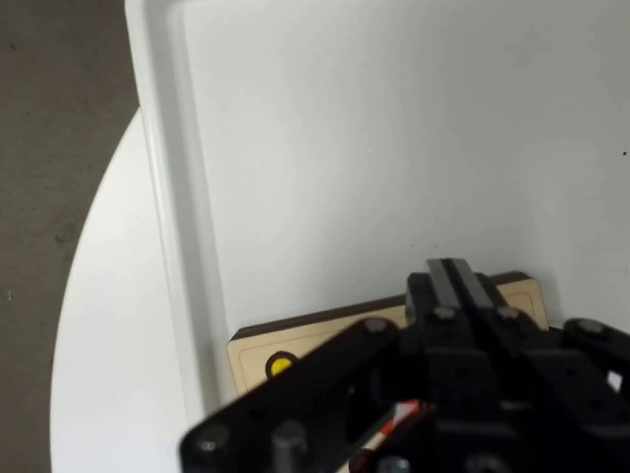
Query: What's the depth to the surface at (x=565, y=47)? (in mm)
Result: Its depth is about 285 mm.
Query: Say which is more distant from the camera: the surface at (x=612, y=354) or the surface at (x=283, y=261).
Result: The farther one is the surface at (x=283, y=261).
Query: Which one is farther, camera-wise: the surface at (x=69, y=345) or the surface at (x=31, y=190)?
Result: The surface at (x=31, y=190) is the farther one.
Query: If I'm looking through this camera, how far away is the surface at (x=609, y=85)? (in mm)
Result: Close to 282 mm.
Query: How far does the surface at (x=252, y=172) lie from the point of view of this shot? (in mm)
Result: I'd estimate 324 mm.
